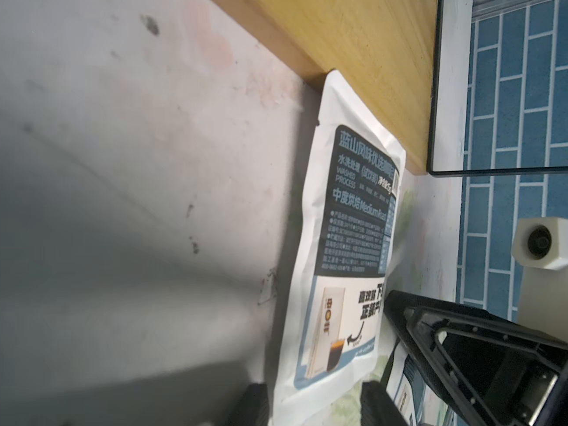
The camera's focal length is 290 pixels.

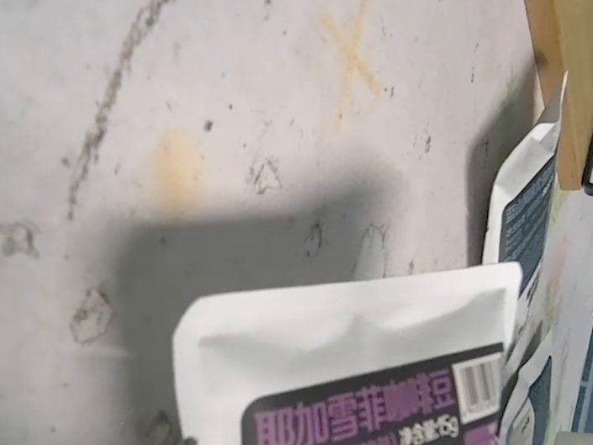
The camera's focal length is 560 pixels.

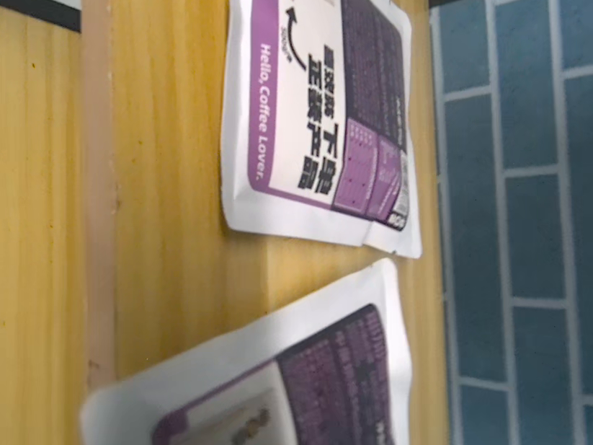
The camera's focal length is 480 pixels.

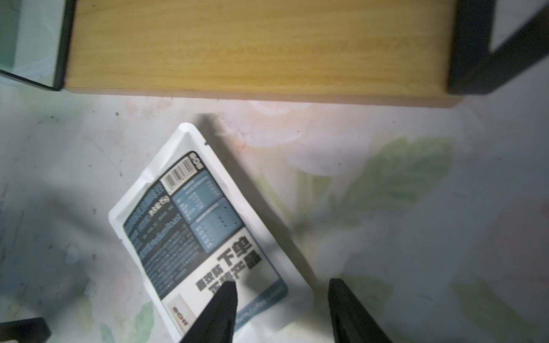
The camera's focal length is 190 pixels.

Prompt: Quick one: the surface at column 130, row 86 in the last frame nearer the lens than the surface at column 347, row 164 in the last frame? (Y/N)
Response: N

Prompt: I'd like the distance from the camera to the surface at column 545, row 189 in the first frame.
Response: 469mm

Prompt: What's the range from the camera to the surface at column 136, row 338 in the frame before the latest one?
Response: 98mm

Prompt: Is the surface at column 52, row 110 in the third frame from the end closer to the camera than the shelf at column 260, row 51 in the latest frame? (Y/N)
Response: Y

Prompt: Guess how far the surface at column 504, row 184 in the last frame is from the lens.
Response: 80mm

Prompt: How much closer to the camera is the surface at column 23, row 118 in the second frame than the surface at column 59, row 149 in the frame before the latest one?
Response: 186mm

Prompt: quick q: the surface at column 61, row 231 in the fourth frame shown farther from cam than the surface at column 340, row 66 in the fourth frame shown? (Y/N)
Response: Y

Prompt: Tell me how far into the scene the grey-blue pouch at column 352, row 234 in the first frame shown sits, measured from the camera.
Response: 121mm

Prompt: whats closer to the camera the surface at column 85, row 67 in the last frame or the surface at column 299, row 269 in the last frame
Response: the surface at column 299, row 269 in the last frame

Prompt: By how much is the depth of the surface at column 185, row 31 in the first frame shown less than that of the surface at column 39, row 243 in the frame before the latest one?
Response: 176mm

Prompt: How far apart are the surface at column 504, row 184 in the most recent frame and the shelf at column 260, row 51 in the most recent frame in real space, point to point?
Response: 131mm

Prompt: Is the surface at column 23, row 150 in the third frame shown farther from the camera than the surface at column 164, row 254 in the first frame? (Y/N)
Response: Y

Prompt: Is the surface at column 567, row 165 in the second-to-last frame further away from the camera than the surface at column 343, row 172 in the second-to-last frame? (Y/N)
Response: Y

